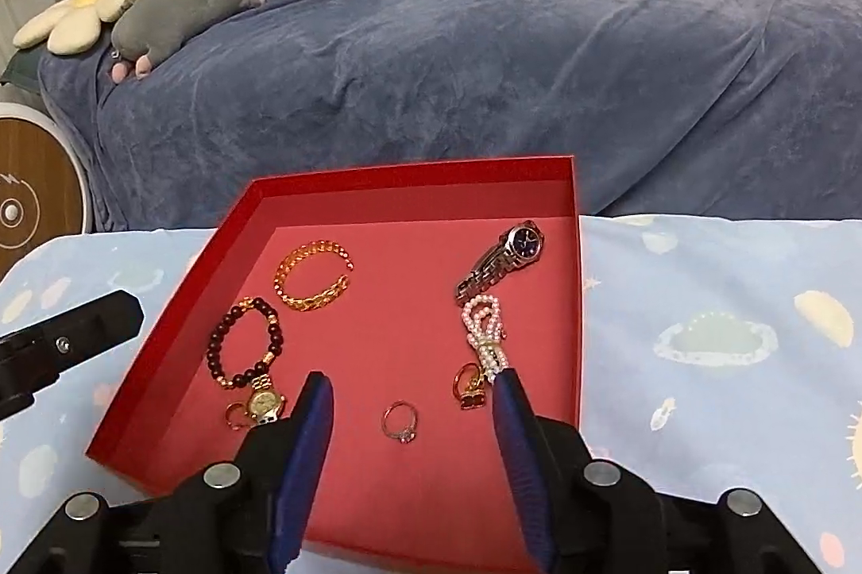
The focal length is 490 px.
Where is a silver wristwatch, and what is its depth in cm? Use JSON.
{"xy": [518, 249], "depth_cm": 29.4}
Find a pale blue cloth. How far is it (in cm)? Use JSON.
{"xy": [738, 346], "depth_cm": 21.4}
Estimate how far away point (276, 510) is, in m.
0.072
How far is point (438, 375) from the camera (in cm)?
25.9
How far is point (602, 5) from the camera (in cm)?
63.1
